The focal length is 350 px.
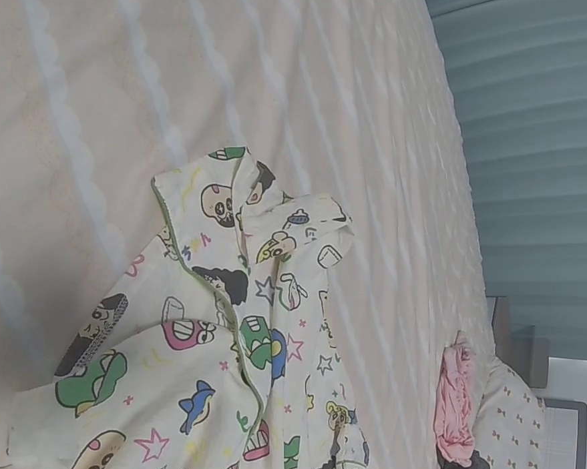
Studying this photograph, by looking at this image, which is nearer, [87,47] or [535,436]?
[87,47]

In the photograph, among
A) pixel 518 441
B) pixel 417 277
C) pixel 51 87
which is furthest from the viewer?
pixel 518 441

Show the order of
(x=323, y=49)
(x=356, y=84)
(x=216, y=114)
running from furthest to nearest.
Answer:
1. (x=356, y=84)
2. (x=323, y=49)
3. (x=216, y=114)

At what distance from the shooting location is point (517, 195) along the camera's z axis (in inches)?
50.90

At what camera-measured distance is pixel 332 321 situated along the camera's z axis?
41.0cm

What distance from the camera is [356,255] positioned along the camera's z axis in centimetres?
47.2

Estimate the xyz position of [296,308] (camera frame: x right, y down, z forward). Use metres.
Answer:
(0.003, 0.074, 0.345)

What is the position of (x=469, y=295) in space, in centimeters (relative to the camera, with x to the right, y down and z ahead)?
(54.4, 17.2, 98.6)

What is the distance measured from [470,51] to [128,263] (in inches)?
54.79

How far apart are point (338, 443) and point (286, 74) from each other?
443 millimetres

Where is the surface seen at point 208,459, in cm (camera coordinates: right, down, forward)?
(-6.7, 16.7, 22.1)

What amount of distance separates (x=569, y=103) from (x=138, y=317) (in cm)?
146.6

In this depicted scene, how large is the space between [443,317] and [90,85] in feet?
2.603

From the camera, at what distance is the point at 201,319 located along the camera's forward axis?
0.264 m

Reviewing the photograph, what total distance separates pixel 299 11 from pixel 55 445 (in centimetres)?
51.4

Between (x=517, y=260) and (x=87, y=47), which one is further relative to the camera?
(x=517, y=260)

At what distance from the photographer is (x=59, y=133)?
207mm

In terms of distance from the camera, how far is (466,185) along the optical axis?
110.0 centimetres

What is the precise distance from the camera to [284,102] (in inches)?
15.19

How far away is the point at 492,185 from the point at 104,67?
1458mm

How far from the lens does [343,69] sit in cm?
50.1

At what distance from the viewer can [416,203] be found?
67.6 centimetres
